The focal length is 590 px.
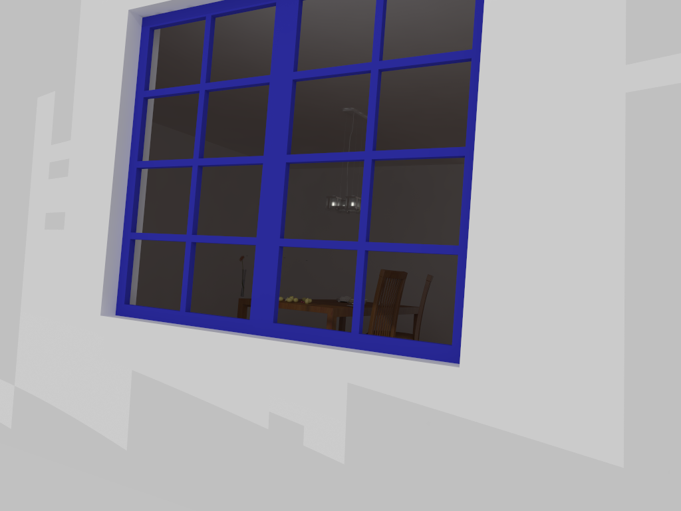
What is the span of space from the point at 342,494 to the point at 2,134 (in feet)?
8.60

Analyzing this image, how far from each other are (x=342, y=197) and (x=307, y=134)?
1853mm

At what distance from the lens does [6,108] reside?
10.4 feet

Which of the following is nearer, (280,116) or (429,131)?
(280,116)

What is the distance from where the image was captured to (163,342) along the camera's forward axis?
98.5 inches

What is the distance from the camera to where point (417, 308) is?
5.91 meters

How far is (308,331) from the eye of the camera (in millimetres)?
2251

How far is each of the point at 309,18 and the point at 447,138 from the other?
292cm

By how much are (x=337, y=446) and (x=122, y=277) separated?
4.46ft

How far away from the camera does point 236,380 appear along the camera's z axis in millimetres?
2299

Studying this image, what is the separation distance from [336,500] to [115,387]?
1.17 metres

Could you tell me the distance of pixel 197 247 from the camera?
23.2ft

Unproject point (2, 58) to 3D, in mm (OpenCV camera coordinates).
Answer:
(-1858, -1083, 3240)

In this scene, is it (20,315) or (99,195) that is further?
(20,315)

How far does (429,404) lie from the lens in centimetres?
191

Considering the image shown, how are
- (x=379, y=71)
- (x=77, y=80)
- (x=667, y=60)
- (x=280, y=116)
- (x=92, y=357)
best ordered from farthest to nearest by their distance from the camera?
1. (x=77, y=80)
2. (x=92, y=357)
3. (x=280, y=116)
4. (x=379, y=71)
5. (x=667, y=60)

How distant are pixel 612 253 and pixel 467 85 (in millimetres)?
3088

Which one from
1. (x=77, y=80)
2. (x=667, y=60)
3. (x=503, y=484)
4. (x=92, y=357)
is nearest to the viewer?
(x=667, y=60)

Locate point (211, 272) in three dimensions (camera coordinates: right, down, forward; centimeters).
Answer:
(-160, 21, 731)

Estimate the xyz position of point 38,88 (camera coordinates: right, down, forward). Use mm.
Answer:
(-1564, -864, 3057)

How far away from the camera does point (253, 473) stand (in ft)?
7.32

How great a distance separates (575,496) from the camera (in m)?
1.68

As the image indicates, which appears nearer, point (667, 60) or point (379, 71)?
point (667, 60)
